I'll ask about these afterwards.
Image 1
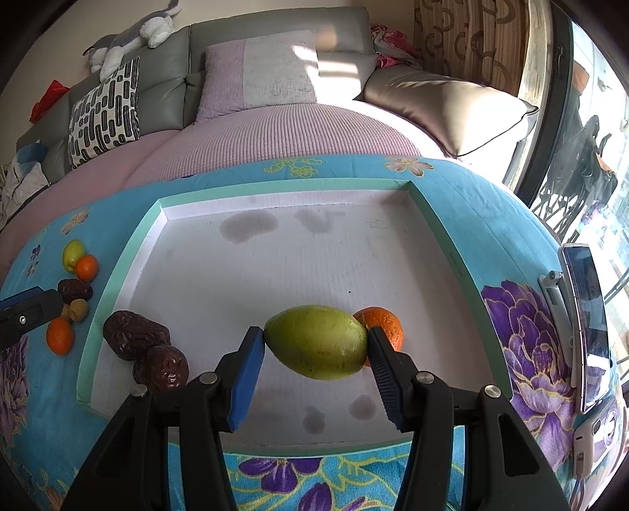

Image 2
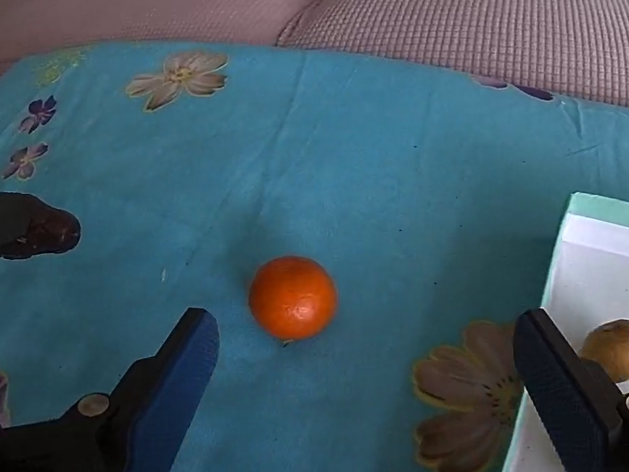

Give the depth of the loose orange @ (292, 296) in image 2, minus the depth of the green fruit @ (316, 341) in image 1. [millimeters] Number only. 62
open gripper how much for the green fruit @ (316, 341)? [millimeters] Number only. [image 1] 49
